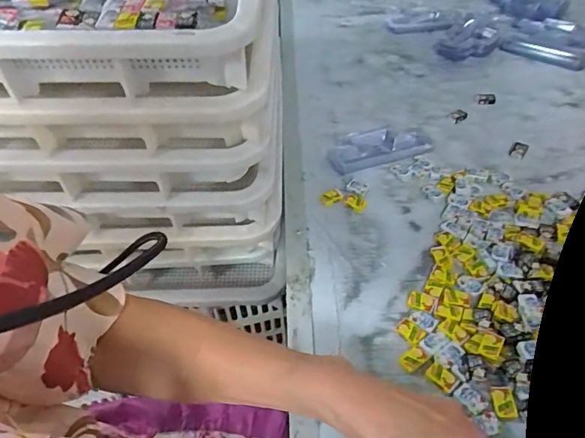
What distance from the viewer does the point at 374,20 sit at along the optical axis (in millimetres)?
927

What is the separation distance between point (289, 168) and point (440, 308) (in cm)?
27.7

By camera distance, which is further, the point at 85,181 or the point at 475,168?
the point at 475,168

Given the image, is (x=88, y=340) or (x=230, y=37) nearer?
(x=88, y=340)

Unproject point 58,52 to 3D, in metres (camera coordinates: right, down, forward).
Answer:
(-0.186, -0.132, 0.375)

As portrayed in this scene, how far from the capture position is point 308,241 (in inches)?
21.57

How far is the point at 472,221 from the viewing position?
1.791 ft

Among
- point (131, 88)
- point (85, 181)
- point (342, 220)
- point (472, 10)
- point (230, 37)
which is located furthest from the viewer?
point (472, 10)

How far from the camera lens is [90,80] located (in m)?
0.426

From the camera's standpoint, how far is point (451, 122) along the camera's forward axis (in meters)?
0.699

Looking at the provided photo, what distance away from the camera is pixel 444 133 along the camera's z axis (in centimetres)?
67.7

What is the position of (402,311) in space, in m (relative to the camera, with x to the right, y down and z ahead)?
(0.110, 0.093, 0.476)

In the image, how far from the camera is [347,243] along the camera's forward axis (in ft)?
1.794

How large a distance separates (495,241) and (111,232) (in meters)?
0.445

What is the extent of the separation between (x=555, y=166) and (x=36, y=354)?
0.610 metres

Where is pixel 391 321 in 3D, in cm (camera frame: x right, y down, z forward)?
(9.9, 10.2, 47.2)

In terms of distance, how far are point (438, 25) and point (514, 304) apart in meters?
0.620

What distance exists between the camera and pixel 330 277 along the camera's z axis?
19.99 inches

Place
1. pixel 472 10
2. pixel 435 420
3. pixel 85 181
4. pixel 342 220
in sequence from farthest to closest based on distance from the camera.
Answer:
pixel 472 10 → pixel 342 220 → pixel 85 181 → pixel 435 420

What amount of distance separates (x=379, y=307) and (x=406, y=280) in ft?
0.151

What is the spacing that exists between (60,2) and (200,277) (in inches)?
15.61

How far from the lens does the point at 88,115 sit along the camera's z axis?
42.3cm

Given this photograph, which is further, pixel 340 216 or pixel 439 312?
pixel 340 216
